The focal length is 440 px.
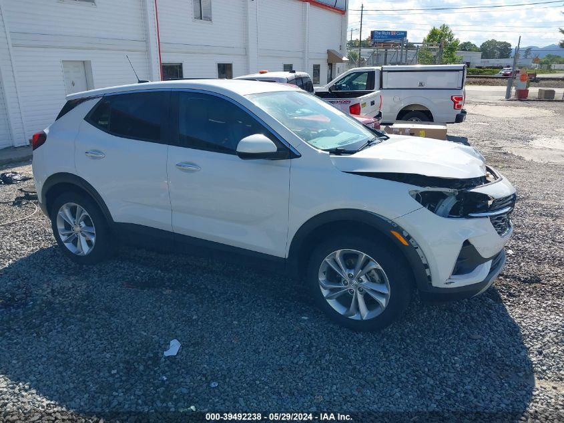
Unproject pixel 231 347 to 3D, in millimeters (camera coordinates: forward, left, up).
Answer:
(3350, 378, -1023)

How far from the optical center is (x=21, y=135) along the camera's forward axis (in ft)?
38.6

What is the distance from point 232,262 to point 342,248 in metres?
1.08

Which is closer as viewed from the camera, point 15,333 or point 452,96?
point 15,333

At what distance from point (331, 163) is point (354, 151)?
1.19ft

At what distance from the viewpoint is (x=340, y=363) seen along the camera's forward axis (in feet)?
10.4

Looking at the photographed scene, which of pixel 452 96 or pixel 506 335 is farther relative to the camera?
pixel 452 96

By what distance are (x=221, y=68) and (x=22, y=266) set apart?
53.8ft

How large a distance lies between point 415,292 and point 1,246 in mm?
4678

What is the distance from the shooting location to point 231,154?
368cm

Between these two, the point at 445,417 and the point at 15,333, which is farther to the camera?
the point at 15,333

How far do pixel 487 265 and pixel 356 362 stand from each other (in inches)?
47.5

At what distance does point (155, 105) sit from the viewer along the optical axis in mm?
4105

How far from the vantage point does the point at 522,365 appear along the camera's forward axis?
3.13 m

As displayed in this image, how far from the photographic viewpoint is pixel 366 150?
361 cm

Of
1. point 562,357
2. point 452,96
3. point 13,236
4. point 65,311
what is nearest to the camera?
point 562,357

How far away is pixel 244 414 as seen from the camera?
271cm

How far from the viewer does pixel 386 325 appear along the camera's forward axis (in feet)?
11.0

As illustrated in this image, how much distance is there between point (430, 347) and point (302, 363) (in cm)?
100

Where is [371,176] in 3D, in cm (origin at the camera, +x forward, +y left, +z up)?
(320, -64, 25)

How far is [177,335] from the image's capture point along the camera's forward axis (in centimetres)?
350

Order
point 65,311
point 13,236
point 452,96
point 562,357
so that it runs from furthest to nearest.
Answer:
1. point 452,96
2. point 13,236
3. point 65,311
4. point 562,357

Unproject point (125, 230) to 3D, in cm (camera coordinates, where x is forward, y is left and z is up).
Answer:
(436, 154, -18)
